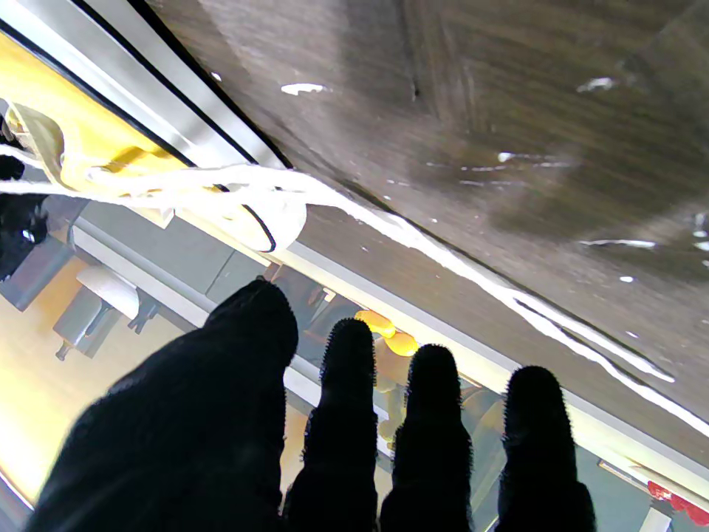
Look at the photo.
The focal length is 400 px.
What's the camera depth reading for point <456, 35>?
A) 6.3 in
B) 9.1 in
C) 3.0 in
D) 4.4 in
C)
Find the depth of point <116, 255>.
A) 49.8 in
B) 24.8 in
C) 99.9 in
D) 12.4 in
B)
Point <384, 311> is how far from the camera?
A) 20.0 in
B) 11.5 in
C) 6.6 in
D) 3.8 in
A)
